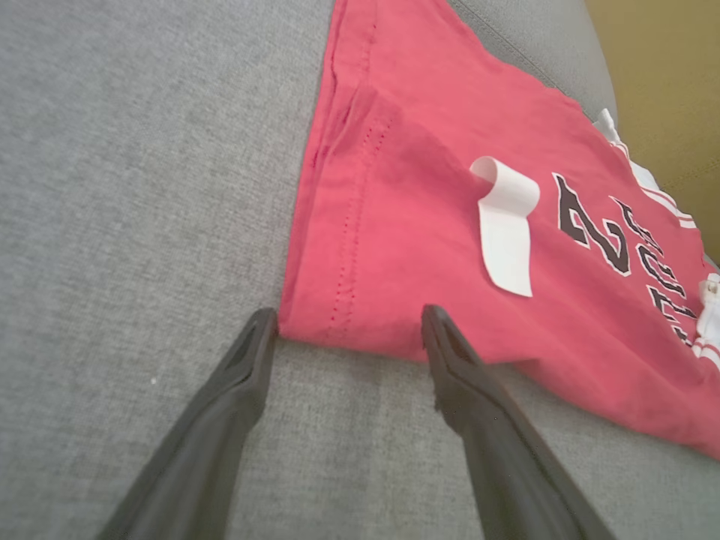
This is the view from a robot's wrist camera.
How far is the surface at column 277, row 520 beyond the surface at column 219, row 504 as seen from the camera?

0.024m

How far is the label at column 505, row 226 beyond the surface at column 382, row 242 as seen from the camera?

0.033m

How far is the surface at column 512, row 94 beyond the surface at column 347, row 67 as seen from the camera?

0.090m

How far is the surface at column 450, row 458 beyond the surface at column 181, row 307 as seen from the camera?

0.027m

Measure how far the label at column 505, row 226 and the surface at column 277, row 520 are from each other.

0.136m

